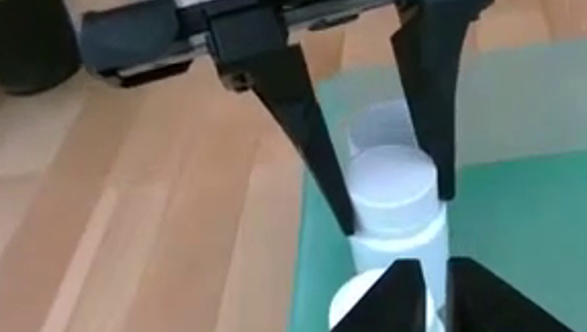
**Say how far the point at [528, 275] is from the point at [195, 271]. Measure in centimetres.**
It comes to 16.8 cm.

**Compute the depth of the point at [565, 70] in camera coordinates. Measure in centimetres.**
The depth is 31.5 cm.

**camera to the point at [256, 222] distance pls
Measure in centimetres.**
Approximately 36.7 cm.

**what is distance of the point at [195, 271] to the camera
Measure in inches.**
Looks like 13.8 in.

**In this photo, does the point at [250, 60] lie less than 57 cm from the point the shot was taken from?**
yes

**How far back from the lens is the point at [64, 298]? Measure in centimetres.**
Roughly 36.0 cm from the viewpoint.

